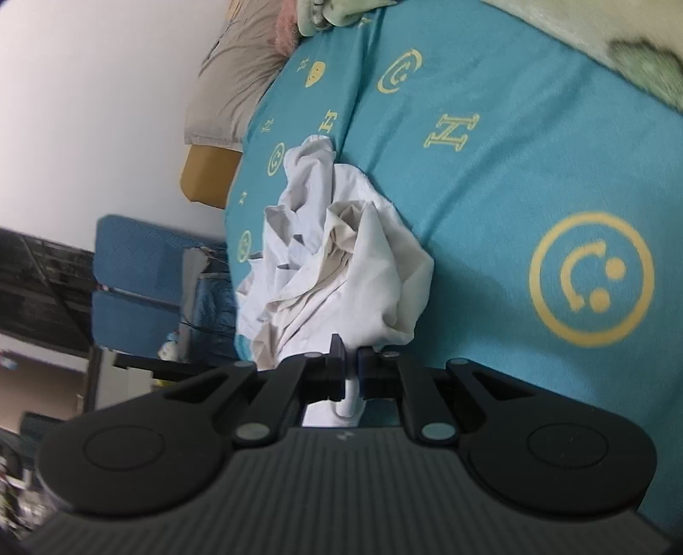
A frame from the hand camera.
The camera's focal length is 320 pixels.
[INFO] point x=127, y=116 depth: 35.3 in
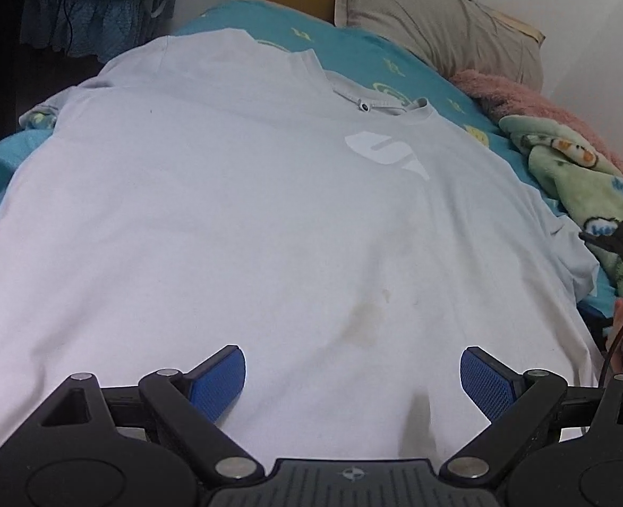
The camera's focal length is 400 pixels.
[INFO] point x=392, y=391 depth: 7.2 in
